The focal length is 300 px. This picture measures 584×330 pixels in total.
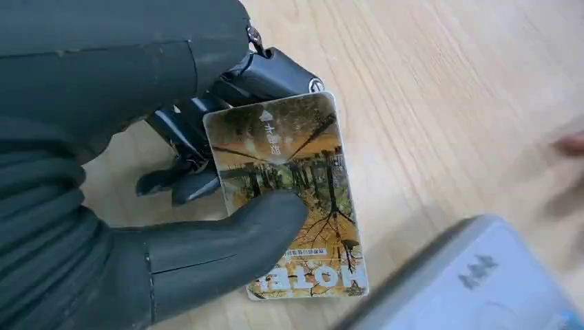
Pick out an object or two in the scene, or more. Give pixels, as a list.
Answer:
- card (318, 187)

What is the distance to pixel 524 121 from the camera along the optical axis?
0.599 ft

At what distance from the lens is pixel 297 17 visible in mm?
192

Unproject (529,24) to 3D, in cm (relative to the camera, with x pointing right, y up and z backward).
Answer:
(17.9, 11.0, -22.5)

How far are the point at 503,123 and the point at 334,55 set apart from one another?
11.2cm

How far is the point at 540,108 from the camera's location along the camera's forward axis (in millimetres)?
190

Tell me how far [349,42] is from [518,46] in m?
0.130

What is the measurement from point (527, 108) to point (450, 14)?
0.290ft

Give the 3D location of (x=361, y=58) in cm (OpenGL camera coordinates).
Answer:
(4.1, 6.8, -18.5)

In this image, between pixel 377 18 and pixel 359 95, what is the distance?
0.069 metres

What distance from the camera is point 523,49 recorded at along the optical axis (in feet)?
0.694

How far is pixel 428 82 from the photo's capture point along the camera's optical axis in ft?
0.605

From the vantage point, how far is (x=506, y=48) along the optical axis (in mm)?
209

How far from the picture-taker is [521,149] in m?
0.174

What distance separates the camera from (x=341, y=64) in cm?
18.1
